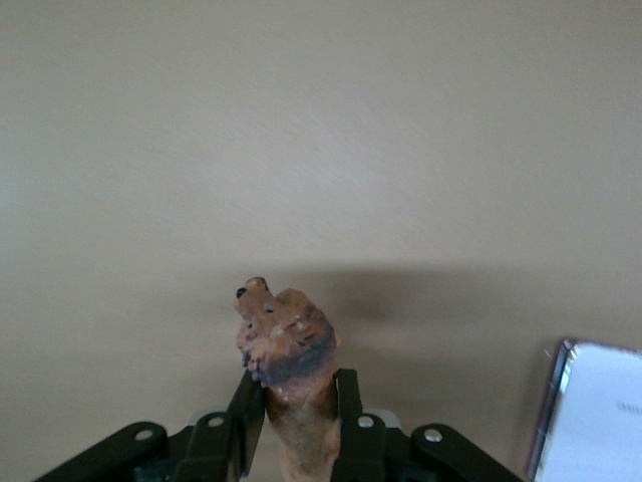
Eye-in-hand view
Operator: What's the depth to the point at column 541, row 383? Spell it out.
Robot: twenty-three centimetres
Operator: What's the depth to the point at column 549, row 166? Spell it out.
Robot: twenty-two centimetres
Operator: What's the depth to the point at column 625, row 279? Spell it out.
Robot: twenty-two centimetres
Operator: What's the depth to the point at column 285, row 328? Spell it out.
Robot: thirteen centimetres
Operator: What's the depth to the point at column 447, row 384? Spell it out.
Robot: twenty-three centimetres
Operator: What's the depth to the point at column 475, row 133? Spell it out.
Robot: twenty-two centimetres
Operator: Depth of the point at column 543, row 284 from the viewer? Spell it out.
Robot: twenty-two centimetres
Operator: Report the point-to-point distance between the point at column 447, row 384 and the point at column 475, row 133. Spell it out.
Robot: fifteen centimetres
